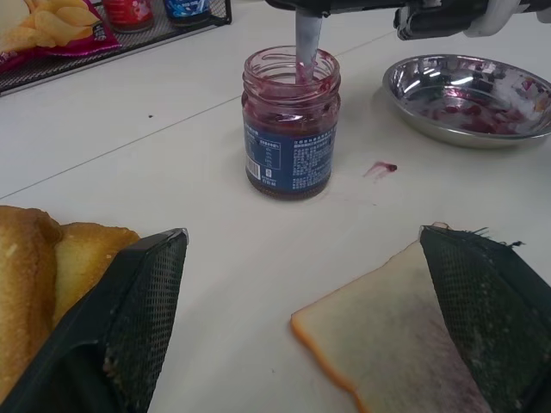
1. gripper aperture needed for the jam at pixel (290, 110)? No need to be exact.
From the image, the width of the jam at pixel (290, 110) is estimated at 0.05 m.
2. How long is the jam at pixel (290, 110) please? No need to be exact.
The maximum extent of the jam at pixel (290, 110) is roughly 0.09 m.
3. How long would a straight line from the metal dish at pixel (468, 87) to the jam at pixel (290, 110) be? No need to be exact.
The estimated distance from the jam at pixel (290, 110) to the metal dish at pixel (468, 87) is 0.22 m.
